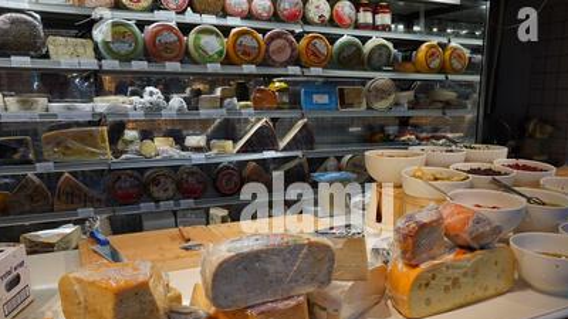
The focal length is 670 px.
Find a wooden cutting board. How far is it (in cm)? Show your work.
Pixel: (171, 241)
Opposite edges: (80, 258), (327, 221)
Size in the image = sqrt((327 - 80)**2 + (258 - 221)**2) = 250 px
True size ~ 69.0 cm
Depth = focal length * true size / size in the image = 670 * 69.0 / 250 = 184.9 cm
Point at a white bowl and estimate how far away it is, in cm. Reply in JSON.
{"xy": [557, 265], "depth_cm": 142.9}
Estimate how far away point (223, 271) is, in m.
1.171
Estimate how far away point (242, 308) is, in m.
1.209
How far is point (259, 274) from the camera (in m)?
1.201
